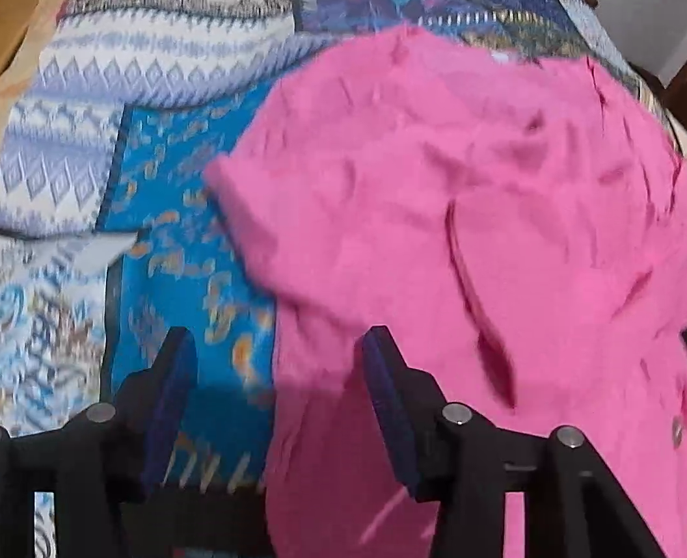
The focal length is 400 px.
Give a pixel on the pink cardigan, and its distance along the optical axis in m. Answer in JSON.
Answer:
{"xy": [473, 239], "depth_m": 0.154}

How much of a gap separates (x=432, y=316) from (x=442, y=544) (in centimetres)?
9.6

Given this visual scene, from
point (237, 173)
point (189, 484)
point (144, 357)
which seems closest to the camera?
point (189, 484)

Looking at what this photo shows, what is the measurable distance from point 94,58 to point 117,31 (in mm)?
36

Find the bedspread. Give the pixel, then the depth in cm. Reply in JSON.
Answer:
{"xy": [174, 89], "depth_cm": 26.3}

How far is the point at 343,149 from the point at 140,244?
107mm

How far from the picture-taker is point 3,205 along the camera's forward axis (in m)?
0.18

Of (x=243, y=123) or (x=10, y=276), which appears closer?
(x=10, y=276)

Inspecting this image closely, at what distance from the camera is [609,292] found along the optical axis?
158mm

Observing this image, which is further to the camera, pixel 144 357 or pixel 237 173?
pixel 237 173

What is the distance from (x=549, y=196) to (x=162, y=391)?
0.555 ft

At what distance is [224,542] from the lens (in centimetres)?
11.4

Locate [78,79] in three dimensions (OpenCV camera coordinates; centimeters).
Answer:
(-19.7, -14.9, 22.4)

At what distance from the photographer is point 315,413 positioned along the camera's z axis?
124 mm

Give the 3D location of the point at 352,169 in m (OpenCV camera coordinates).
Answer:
(0.004, -0.045, 0.161)

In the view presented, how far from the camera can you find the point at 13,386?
0.421 ft

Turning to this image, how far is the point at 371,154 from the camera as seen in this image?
6.46 inches

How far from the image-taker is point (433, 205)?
0.514ft

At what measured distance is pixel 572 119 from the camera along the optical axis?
0.573ft
